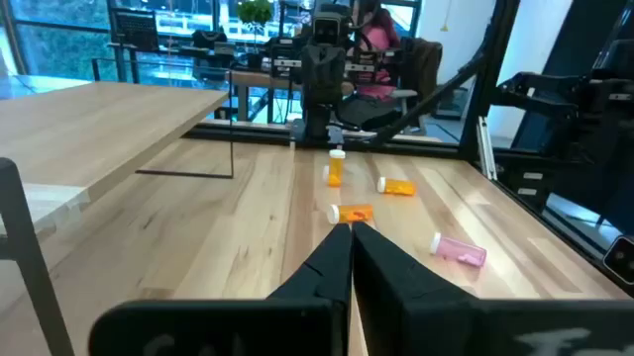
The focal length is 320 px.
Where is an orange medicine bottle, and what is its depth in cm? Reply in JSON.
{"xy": [333, 169], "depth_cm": 57.3}
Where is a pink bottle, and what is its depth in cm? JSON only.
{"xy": [468, 253], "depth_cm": 39.8}
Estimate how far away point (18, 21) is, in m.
3.92
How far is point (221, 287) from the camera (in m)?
0.33
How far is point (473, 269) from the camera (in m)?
0.39
